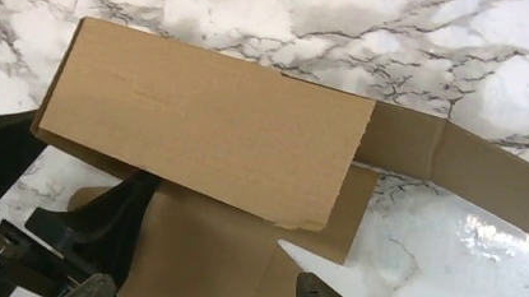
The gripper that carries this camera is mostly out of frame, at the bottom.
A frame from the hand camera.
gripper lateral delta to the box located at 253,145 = 0.7 in right
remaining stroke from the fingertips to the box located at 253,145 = 2.7 in
